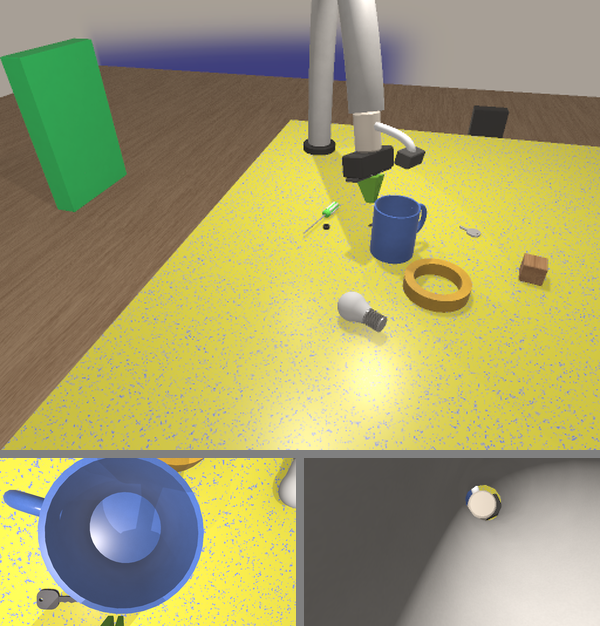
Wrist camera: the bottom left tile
The lateral offset of the key at 51,599 from the gripper fingertips is 8.1 cm left.
Straight-line range from the fingertips to the mug at 117,532: 9.2 cm.
The camera is separated from the key at 51,599 by 17.1 cm.
